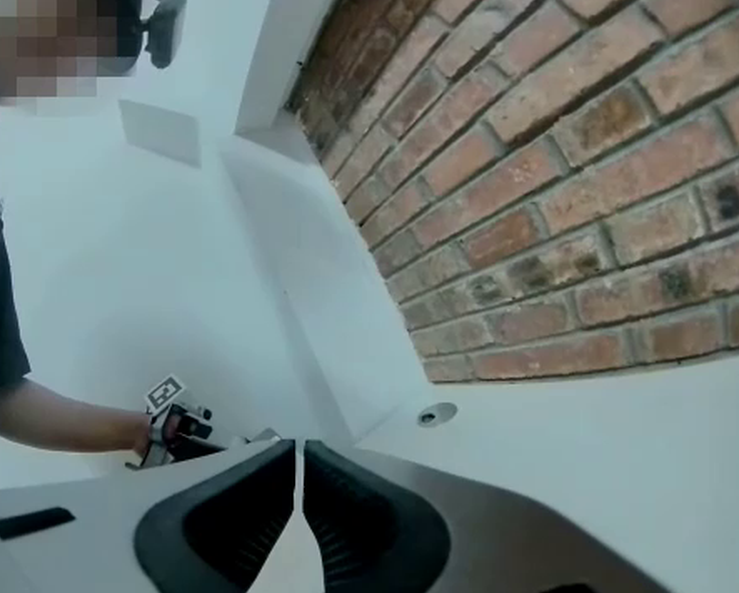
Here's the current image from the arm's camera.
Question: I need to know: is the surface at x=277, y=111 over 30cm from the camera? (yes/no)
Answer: Yes

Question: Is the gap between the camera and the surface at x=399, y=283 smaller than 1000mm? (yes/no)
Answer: Yes

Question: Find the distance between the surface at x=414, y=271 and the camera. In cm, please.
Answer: 45.5cm

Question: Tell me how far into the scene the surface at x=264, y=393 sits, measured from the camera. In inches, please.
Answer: 18.5in

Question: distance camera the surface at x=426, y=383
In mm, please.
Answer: 508mm

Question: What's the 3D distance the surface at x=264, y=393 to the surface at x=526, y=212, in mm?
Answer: 541mm

